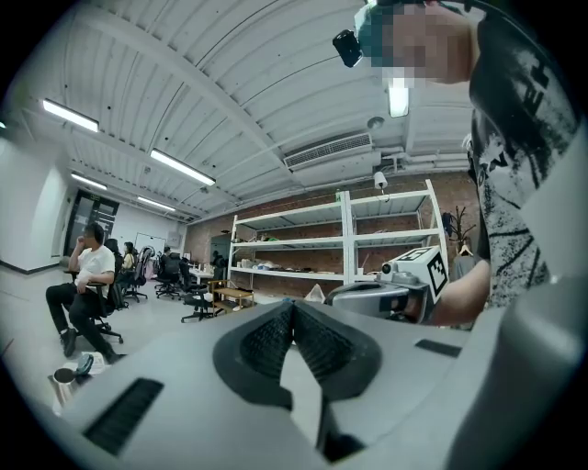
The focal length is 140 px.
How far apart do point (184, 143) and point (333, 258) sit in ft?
10.41

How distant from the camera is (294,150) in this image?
2080 mm

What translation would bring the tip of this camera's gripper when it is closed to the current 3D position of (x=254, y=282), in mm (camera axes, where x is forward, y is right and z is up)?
(2690, -827, -970)

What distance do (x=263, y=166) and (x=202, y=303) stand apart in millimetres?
2628

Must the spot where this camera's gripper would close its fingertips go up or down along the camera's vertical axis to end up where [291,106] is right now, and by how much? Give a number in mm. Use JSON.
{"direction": "up", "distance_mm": 1607}

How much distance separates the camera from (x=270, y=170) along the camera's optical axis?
8.533ft

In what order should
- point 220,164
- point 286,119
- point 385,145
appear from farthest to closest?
point 220,164
point 385,145
point 286,119

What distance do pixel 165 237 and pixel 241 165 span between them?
479.4 centimetres

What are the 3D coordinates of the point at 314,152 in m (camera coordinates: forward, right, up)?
(1.822, 0.316, 1.174)

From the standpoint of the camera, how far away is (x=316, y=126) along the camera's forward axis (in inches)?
63.08

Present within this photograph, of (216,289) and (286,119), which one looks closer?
(286,119)

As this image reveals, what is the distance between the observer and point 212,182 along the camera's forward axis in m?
2.28

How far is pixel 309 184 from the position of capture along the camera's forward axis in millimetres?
2459

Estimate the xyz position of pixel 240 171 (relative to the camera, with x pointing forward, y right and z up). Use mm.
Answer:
(2621, -1079, 1300)

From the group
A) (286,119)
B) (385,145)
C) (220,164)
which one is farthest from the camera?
(220,164)

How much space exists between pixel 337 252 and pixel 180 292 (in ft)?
14.27

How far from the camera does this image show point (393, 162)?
1644 mm

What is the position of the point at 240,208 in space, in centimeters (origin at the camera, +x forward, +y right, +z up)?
(360.7, -142.3, 68.9)

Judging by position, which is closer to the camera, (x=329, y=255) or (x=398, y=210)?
(x=398, y=210)

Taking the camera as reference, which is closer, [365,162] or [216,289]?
[365,162]

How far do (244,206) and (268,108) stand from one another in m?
2.46

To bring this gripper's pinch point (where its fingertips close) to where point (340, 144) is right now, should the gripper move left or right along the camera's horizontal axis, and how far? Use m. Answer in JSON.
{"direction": "right", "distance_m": 0.633}

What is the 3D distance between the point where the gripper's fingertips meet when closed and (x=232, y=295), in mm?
1974

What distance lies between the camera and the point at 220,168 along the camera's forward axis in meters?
2.48

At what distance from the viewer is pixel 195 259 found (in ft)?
14.69

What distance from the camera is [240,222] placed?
2.50 meters

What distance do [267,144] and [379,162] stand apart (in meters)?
1.66
